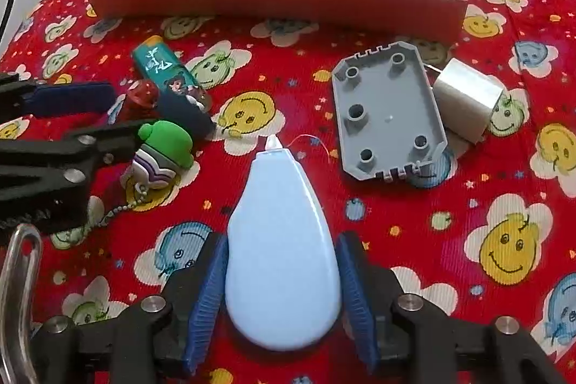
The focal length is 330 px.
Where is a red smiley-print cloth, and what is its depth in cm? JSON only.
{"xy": [529, 170], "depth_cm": 11.8}
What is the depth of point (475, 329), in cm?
6.7
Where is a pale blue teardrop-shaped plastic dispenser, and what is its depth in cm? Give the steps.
Location: (277, 252)
Edge pixels: (228, 249), (333, 249)
Span in pixels = 333 - 228 = 105 px
Real span ~ 3.7 cm
Distance = focal length * real span / span in pixels = 330 * 3.7 / 105 = 11.6 cm
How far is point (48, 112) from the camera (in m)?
0.150
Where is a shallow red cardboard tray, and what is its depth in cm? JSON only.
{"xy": [275, 8], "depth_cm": 18.8}
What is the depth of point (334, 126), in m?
0.153
